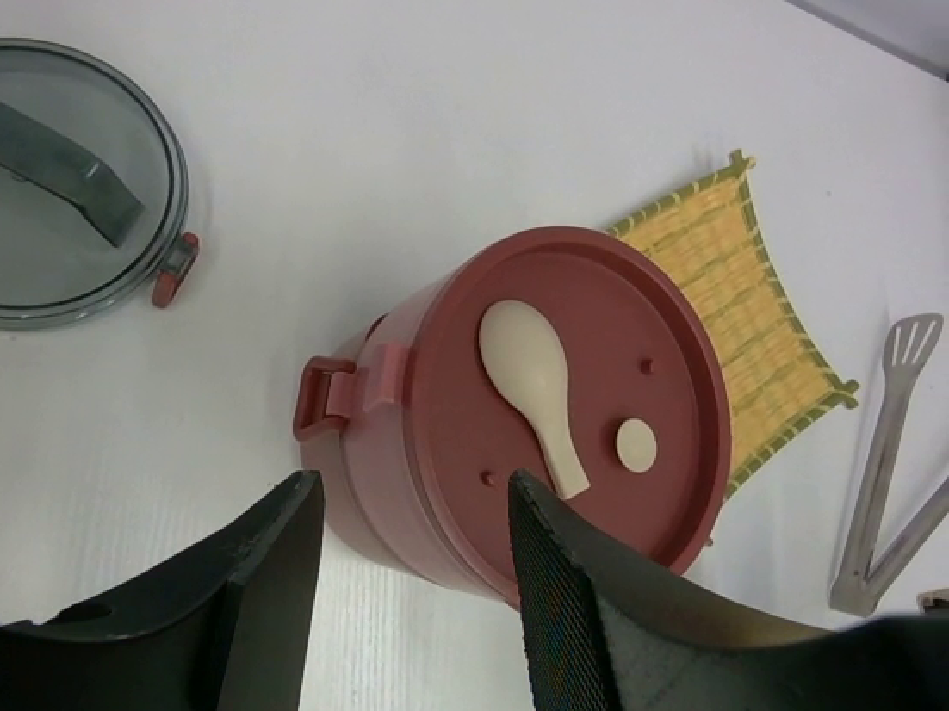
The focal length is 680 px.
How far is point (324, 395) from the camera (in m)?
0.283
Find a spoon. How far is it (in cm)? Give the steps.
Pixel: (522, 352)
Endpoints: (496, 302), (588, 486)
Size in the image = √((588 − 496)² + (486 − 302)²) = 206 px
Physical size ≈ 7.6 cm
Depth = focal length × physical size ÷ size in the image = 680 × 7.6 ÷ 206 = 25.1 cm
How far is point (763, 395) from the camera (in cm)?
51.7
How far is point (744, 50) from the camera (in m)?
0.568
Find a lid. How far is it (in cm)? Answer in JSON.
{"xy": [2, 193], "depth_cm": 32.2}
